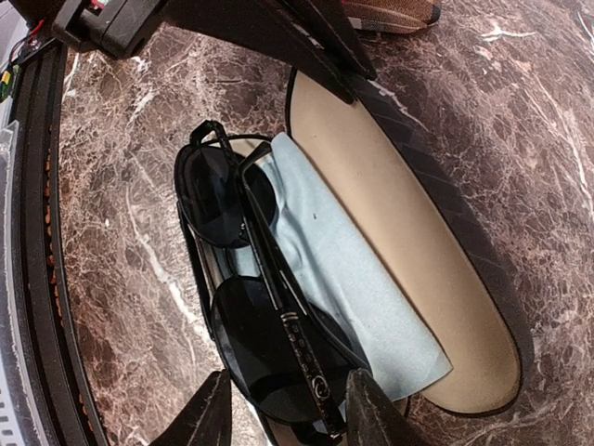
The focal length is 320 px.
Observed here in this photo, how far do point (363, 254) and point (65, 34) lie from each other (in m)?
0.13

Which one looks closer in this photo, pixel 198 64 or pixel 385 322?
pixel 385 322

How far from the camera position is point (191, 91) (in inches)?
7.77

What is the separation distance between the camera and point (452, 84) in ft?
0.58

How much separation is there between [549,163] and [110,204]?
0.28 m

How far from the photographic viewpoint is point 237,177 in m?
0.14

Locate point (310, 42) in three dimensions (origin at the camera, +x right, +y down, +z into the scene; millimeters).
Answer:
(7, -60, 94)

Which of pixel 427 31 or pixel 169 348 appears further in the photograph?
pixel 427 31

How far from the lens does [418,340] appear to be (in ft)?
0.35

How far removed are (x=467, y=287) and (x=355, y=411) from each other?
0.165 feet

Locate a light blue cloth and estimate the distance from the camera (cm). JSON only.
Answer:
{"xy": [343, 269], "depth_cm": 12.7}

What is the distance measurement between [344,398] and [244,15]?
13.2cm

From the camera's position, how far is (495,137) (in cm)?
16.4

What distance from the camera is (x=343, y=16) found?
9.0 centimetres

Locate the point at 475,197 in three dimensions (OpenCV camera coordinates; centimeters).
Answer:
(10.4, -1.5, 15.5)

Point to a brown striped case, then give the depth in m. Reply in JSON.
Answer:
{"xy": [389, 13], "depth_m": 0.171}

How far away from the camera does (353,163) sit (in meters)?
0.13

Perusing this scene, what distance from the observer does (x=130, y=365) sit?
0.492 feet

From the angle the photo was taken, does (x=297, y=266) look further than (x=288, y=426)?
Yes
